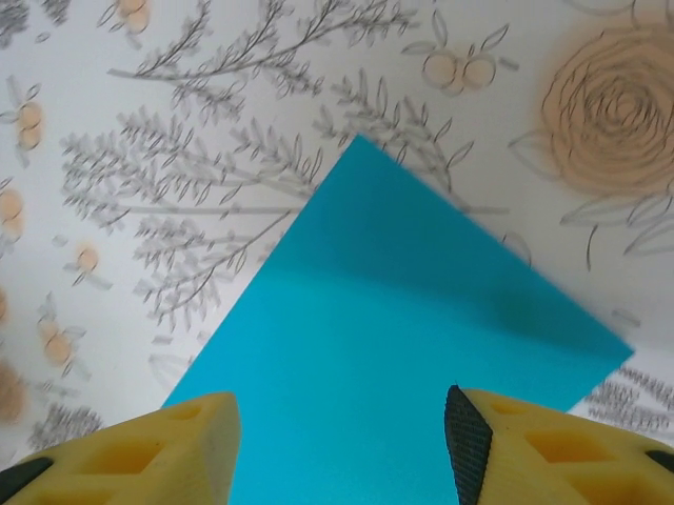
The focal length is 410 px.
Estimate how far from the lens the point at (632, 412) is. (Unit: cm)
11.1 cm

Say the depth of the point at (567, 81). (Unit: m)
0.105 m

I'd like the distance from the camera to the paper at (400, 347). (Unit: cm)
12.6 cm

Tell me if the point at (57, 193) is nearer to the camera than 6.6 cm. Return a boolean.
false

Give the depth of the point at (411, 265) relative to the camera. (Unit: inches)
4.8 in

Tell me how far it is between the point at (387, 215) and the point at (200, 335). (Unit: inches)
3.1 in

